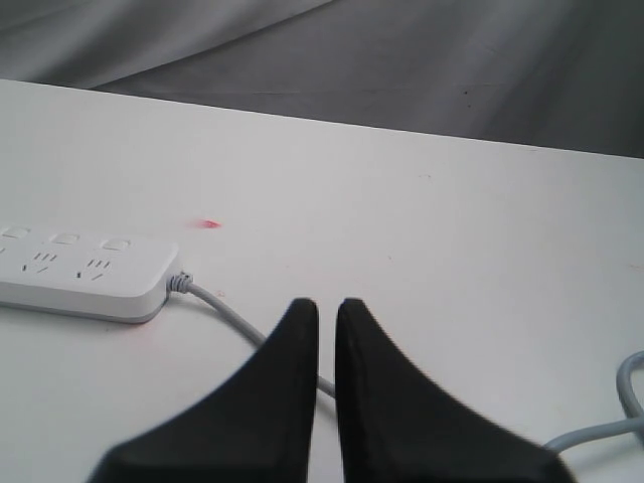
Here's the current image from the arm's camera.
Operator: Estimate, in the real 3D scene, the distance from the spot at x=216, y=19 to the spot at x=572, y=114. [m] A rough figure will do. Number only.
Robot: 0.84
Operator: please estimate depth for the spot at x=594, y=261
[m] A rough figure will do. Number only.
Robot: 0.46
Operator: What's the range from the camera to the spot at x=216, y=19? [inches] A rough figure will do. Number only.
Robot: 46
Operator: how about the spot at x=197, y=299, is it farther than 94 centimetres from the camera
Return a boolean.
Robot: false
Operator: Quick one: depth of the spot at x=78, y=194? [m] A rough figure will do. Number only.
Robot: 0.51
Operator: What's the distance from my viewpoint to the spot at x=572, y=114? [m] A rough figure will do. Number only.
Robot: 1.14
